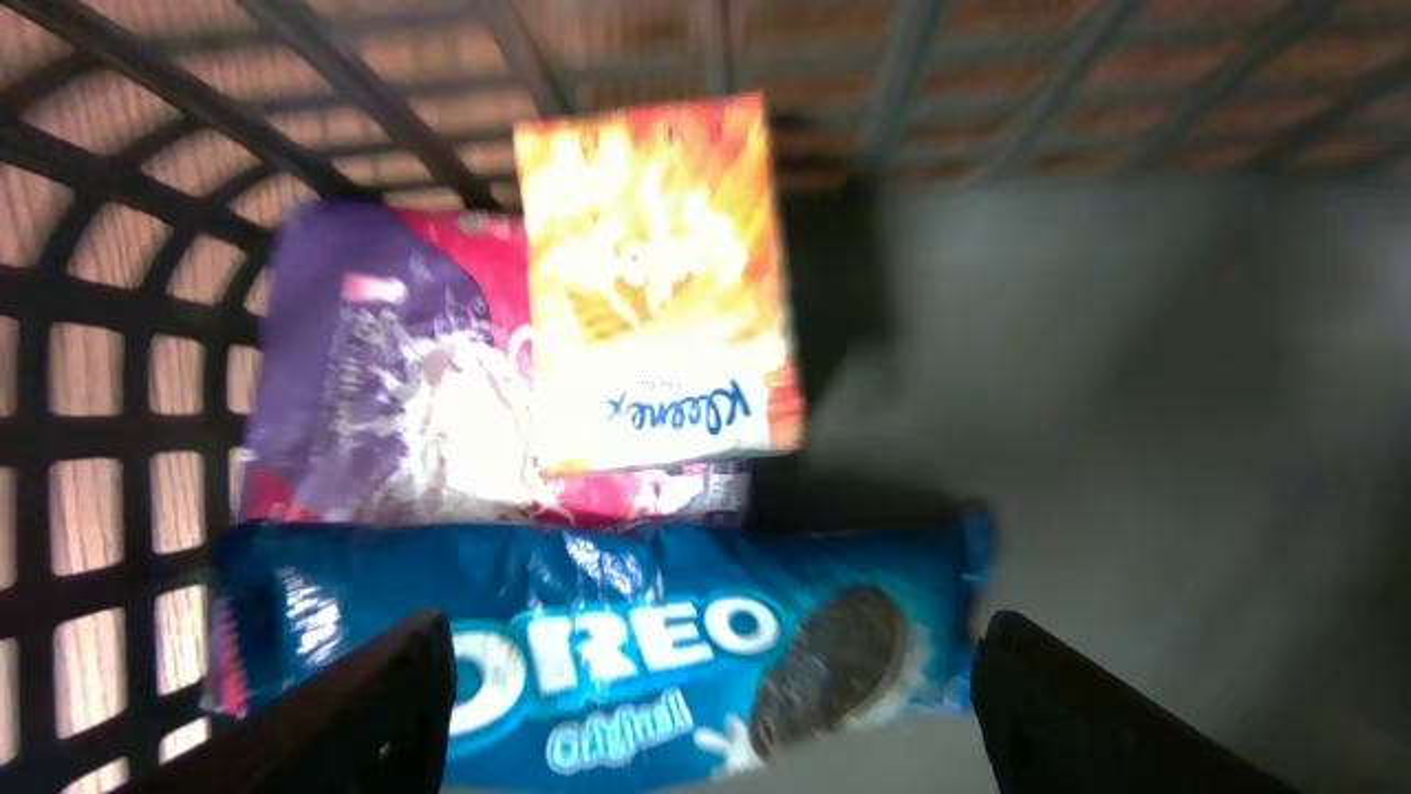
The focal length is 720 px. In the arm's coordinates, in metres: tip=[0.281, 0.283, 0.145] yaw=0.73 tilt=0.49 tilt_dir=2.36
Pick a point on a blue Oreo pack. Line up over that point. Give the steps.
Blue Oreo pack: at (673, 647)
Going straight down, the gripper lands at: (716, 557)
Offset right in the picture ≈ -0.009 m
Offset up in the picture ≈ -0.019 m
Picture right, in the arm's axes = (cos(yaw), sin(yaw)) = (cos(0.73), sin(0.73)) = (0.745, 0.667)
Picture up, in the arm's axes = (-sin(yaw), cos(yaw)) = (-0.667, 0.745)
Move = offset right * picture right + offset up * picture up = -0.009 * (0.745, 0.667) + (-0.019) * (-0.667, 0.745) = (0.006, -0.020) m
Target = tip + move = (0.281, 0.283) + (0.006, -0.020) = (0.287, 0.263) m
Length of the move = sqrt(0.006^2 + (-0.020)^2) = 0.021 m
Lined up to begin with (within 0.02 m)? 0.021 >= 0.02, so no
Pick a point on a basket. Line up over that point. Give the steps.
Basket: at (199, 111)
Going straight down, the gripper lands at: (716, 557)
Offset right in the picture ≈ -0.105 m
Offset up in the picture ≈ 0.093 m
Picture right, in the arm's axes = (cos(yaw), sin(yaw)) = (cos(0.73), sin(0.73)) = (0.745, 0.667)
Picture up, in the arm's axes = (-sin(yaw), cos(yaw)) = (-0.667, 0.745)
Move = offset right * picture right + offset up * picture up = -0.105 * (0.745, 0.667) + 0.093 * (-0.667, 0.745) = (-0.140, -0.001) m
Target = tip + move = (0.281, 0.283) + (-0.140, -0.001) = (0.141, 0.282) m
Length of the move = sqrt((-0.140)^2 + (-0.001)^2) = 0.140 m
Lined up to begin with (within 0.02 m)? 0.140 >= 0.02, so no
